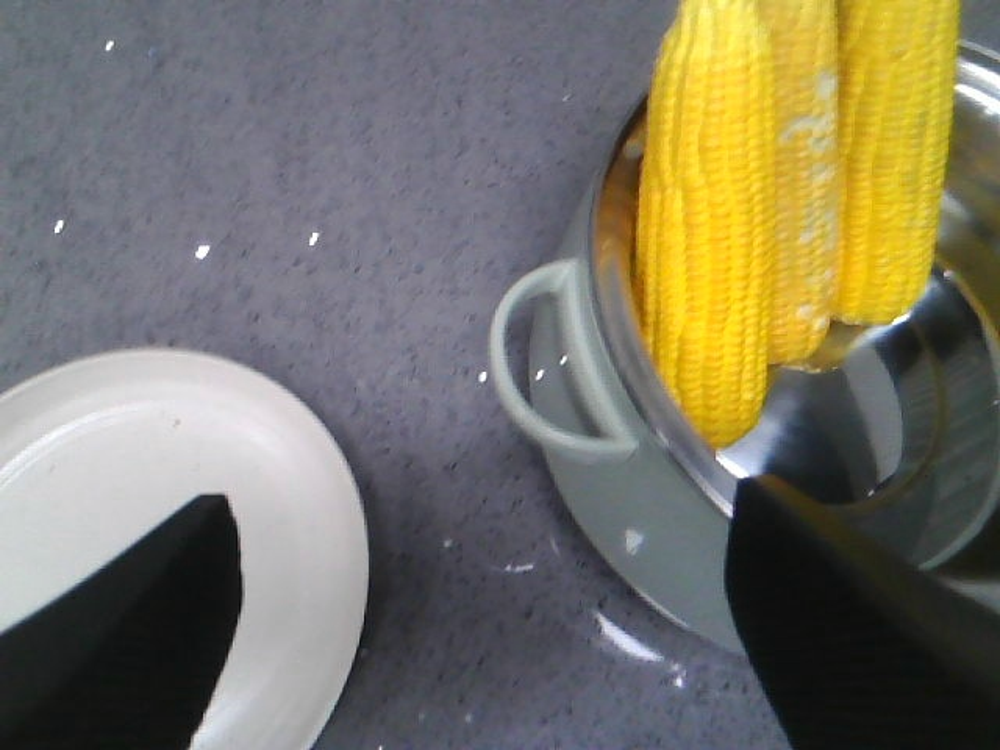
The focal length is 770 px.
lateral correction for the corn cob at (897, 42) - Right
lens-to-pot distance - 359 millimetres
forward end effector travel left to the white plate - 208 millimetres
the white plate side relative to gripper (left/right) - Left
